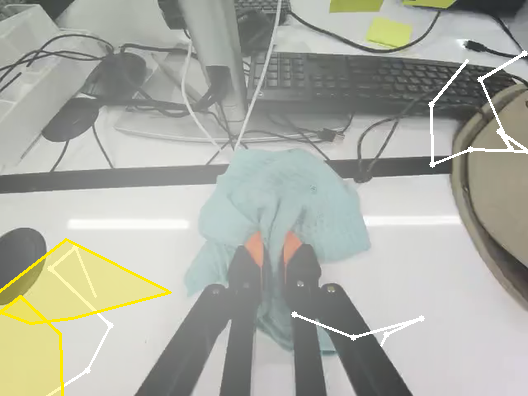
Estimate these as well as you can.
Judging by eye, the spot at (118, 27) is 29.9 centimetres from the camera.
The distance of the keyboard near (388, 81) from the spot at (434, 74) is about 8.4 centimetres.
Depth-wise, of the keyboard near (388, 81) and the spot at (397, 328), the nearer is the spot at (397, 328).
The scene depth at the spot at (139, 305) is 20.4 centimetres.
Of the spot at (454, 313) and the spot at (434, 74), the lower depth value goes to the spot at (454, 313).
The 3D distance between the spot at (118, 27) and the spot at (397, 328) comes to 55.8 centimetres.
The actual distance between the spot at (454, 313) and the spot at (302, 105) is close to 29.8 centimetres.
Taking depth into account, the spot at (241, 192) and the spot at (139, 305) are 16.4 centimetres apart.
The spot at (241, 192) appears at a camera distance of 18.1 centimetres.
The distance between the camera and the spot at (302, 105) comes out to 26.4 centimetres.
